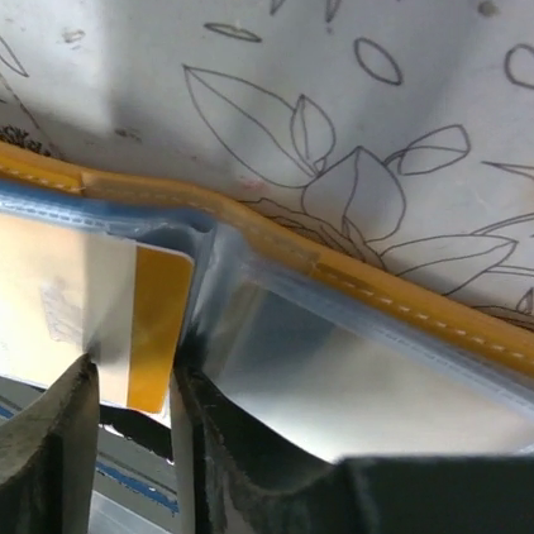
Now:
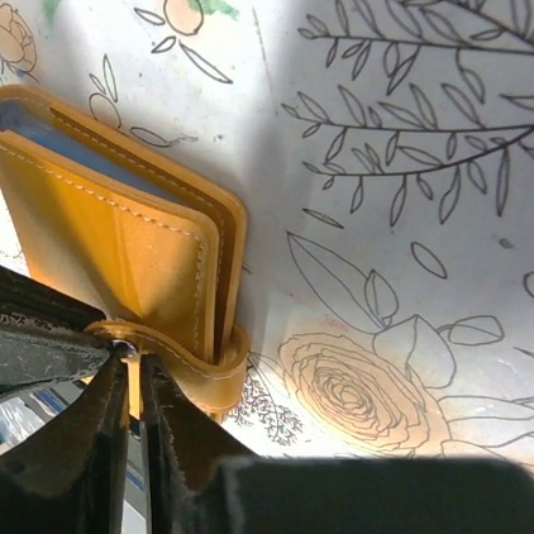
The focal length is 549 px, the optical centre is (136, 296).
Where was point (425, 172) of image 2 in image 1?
out of view
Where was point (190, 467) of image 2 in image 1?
on the gripper
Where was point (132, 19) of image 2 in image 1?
out of view
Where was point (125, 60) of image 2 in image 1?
out of view
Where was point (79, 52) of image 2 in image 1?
out of view
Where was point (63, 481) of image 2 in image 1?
on the gripper
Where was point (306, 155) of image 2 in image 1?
out of view
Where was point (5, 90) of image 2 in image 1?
out of view
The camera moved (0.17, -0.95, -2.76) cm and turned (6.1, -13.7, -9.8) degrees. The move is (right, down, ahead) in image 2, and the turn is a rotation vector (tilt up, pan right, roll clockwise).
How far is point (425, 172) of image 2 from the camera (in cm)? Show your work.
In image 1: out of view, so can't triangulate
Depth by eye ≈ 7.8 cm
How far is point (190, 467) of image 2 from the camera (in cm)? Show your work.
In image 1: it moves with the camera, so can't triangulate
Depth by eye ≈ 7.5 cm
